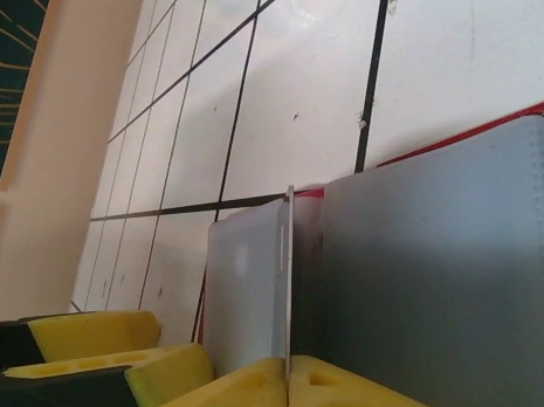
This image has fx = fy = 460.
Input: From this vantage point, how far off is point <541, 240>?
Output: around 3 inches
Input: I need the depth offset of point <207, 27> relative to point <394, 144>, please.
Output: around 7 inches
Input: distance point <259, 183> and point <541, 240>
Output: around 5 inches
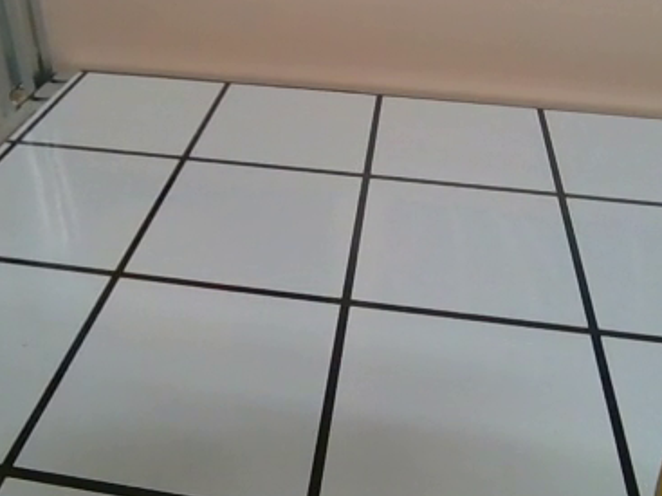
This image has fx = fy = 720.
Input: From this vantage point, how far off is point <9, 343>?
Output: around 11 inches
Input: I need the depth offset of point <531, 166> relative to point <208, 480>, please.
Output: around 6 inches
Input: distance point <531, 166> and point <248, 421>
Output: around 9 inches
